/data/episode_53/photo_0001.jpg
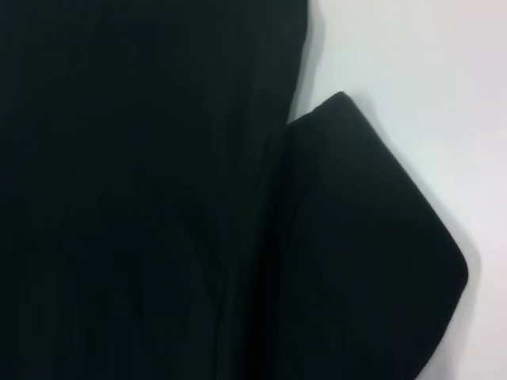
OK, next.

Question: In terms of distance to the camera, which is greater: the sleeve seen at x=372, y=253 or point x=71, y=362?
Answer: Point x=71, y=362

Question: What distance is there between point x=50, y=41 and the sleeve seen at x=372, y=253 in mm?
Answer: Roughly 286 mm

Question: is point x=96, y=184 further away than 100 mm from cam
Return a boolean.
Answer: True

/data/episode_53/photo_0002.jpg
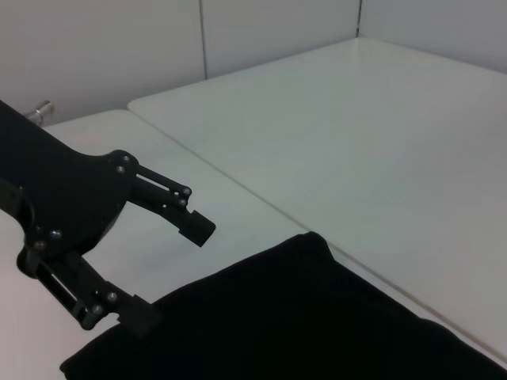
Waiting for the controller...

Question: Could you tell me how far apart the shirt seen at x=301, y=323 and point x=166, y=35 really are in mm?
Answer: Roughly 609 mm

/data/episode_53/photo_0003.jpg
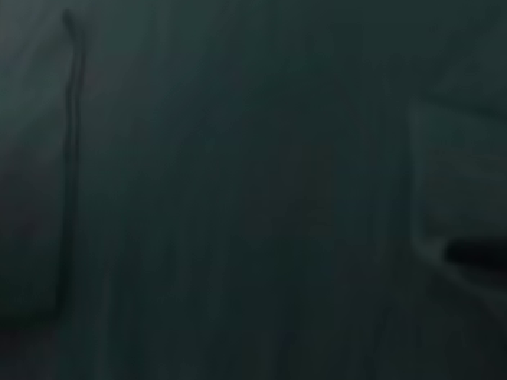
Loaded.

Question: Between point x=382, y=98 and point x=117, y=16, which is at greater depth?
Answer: Point x=117, y=16

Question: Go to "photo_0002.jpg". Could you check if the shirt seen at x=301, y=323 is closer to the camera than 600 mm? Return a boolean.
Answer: True

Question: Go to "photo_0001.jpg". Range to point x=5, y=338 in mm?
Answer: Roughly 265 mm

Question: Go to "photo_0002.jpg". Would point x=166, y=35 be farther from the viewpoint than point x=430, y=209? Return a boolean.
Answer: True

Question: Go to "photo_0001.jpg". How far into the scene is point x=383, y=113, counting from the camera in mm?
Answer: Roughly 240 mm

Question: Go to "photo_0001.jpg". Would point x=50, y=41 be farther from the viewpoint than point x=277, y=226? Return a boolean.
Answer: True

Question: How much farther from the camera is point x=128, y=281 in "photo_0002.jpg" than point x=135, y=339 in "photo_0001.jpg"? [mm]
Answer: 194 mm

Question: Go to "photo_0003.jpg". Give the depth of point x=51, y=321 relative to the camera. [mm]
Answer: Roughly 387 mm

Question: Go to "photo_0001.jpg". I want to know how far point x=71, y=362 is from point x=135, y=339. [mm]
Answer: Roughly 37 mm

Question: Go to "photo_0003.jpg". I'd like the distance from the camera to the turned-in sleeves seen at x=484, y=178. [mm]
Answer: Roughly 271 mm

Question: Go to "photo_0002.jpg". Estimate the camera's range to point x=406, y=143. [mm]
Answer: Roughly 649 mm

